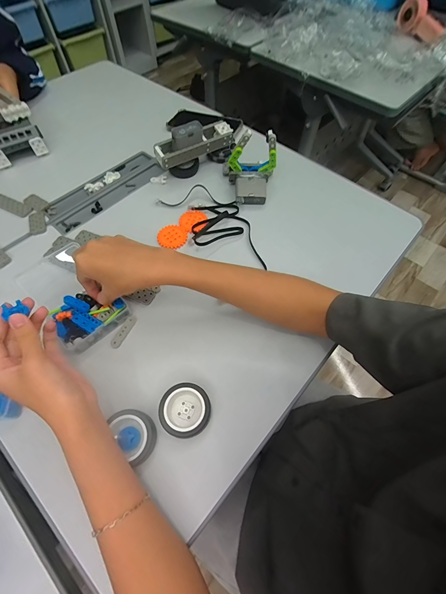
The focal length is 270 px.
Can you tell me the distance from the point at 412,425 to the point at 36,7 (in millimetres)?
2343

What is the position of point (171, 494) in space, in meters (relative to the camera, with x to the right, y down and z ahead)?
(-0.056, 0.218, 0.302)

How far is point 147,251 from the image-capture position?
1.044ft

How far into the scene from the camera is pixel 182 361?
1.224ft

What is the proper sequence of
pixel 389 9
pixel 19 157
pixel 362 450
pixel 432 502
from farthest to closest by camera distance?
1. pixel 389 9
2. pixel 19 157
3. pixel 362 450
4. pixel 432 502

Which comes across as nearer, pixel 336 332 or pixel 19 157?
pixel 336 332

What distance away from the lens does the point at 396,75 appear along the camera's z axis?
0.741 m

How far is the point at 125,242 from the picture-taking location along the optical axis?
330 mm

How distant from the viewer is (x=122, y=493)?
9.94 inches

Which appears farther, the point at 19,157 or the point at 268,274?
the point at 19,157

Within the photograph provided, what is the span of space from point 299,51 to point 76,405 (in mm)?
1014

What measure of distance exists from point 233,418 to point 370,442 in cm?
16.2

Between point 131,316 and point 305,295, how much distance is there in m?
0.244

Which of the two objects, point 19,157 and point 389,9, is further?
point 389,9

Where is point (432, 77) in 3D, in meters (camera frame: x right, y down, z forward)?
(0.539, -0.565, 0.704)

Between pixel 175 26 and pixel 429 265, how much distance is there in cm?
136.7

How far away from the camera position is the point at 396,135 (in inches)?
56.15

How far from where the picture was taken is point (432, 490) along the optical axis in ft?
0.724

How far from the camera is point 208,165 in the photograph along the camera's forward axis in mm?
567

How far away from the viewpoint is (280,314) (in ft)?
1.136

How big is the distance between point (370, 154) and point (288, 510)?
60.99 inches

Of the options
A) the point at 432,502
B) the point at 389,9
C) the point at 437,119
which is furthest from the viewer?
the point at 437,119

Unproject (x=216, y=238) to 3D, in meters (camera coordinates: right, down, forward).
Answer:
(-0.011, -0.101, 0.471)
